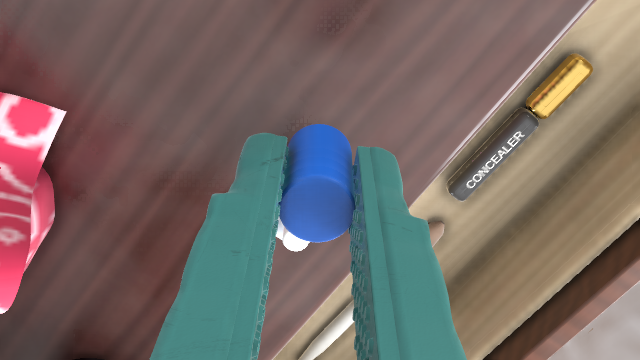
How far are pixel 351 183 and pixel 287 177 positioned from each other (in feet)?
0.053

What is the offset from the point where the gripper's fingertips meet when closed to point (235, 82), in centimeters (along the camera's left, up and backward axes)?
(3.6, 3.9, -9.3)

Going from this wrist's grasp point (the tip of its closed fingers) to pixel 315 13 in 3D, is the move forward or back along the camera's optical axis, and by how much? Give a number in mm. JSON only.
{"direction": "forward", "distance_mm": 80}

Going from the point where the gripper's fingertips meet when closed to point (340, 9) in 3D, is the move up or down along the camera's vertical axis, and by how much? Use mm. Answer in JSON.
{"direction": "up", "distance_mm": 67}

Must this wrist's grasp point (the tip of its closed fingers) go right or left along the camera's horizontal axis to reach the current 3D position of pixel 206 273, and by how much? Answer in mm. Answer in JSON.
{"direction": "left", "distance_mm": 19}

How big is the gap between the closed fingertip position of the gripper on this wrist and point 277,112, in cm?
10.4

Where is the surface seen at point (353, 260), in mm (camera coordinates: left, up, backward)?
(-8, -18, -137)

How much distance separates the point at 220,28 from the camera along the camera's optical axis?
25.1 centimetres

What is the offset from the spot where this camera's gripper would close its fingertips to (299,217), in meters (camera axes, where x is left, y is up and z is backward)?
(0.005, -0.013, 0.021)

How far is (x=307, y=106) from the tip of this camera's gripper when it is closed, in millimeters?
102

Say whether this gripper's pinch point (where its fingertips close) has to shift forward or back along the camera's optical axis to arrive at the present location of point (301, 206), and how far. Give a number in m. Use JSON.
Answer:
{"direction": "back", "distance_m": 0.022}

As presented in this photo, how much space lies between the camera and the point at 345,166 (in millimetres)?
154

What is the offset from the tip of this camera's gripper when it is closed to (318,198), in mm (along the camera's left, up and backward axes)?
(0, -8, 23)

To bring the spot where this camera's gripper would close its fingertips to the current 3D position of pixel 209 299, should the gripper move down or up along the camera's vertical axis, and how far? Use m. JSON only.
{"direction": "down", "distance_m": 0.023}

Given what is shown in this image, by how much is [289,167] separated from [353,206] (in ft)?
0.067

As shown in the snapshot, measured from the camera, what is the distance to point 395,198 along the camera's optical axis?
138 mm

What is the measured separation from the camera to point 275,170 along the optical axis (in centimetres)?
14.4

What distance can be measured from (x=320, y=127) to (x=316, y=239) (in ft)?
0.117

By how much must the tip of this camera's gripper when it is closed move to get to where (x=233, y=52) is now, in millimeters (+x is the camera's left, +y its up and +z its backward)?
(36, 51, -87)

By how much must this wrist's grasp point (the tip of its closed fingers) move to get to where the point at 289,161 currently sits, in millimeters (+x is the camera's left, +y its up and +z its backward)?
(8, 1, 10)
